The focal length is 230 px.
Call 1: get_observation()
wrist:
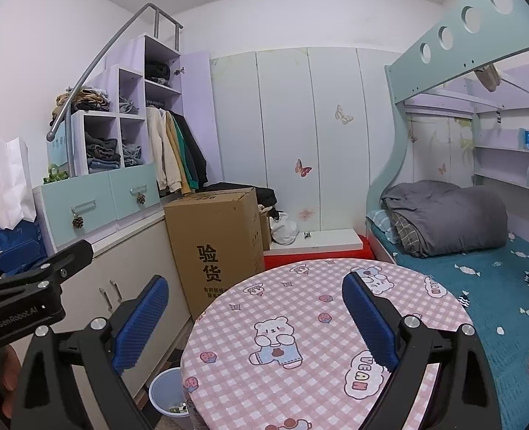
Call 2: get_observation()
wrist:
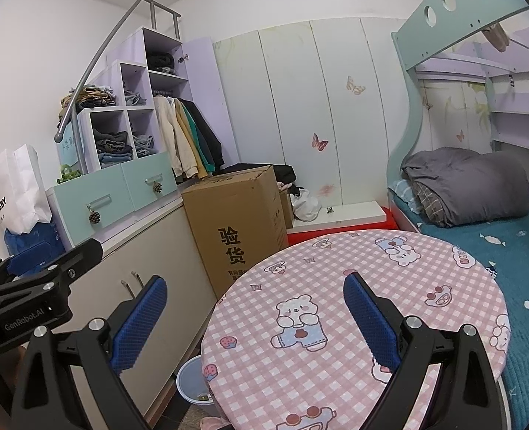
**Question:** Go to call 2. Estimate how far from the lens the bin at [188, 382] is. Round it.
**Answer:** 28 inches

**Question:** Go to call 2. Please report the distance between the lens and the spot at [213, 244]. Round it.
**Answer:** 48 inches

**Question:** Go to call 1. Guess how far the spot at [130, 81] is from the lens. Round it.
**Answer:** 42 inches

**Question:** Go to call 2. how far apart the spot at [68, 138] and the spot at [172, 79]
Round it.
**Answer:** 36 inches

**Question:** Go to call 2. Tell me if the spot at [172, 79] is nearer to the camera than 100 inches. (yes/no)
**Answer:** yes

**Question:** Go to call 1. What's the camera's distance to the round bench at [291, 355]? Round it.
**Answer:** 13 inches

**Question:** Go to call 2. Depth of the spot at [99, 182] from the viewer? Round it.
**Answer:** 30 inches

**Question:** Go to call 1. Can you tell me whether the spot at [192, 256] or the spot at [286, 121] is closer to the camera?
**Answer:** the spot at [192, 256]

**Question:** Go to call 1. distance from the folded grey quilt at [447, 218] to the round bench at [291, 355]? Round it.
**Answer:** 47 inches

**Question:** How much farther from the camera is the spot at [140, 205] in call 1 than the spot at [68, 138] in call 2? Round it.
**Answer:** 13 inches

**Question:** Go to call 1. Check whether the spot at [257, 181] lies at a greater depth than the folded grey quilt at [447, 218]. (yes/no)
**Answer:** yes

